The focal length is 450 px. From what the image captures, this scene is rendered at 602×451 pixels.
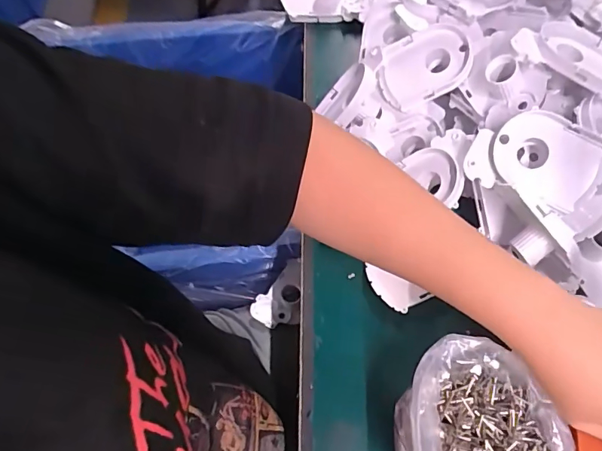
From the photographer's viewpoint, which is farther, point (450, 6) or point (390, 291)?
point (450, 6)

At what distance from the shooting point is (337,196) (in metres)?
0.289

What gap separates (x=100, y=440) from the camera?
21.2 cm

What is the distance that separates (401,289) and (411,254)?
0.112 metres

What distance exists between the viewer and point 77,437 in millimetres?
209

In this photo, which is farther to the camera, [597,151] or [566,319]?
[597,151]

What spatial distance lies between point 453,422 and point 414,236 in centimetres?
12.3

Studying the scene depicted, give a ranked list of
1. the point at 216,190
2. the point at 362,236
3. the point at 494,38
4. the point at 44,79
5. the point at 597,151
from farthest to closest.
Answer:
1. the point at 494,38
2. the point at 597,151
3. the point at 362,236
4. the point at 216,190
5. the point at 44,79

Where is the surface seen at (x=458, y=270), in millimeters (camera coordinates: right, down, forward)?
(94, 27, 256)

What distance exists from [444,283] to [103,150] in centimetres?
19.3

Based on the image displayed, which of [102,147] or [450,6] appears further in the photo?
[450,6]

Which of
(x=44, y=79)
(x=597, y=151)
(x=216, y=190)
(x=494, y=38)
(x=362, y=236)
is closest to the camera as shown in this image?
(x=44, y=79)

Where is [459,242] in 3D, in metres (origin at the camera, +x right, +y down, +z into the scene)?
(0.095, 0.010, 0.259)

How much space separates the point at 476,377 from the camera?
283 millimetres

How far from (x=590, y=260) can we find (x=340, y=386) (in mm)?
250

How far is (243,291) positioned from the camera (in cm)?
62.0

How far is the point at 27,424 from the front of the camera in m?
0.202

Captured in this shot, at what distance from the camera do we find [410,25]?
45.6 cm

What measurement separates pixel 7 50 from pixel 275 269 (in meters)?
0.413

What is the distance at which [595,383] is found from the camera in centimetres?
22.2

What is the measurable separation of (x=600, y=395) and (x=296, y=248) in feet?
1.321

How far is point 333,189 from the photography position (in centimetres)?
28.9

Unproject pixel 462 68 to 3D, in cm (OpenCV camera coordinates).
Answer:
(14.8, -14.2, 41.2)
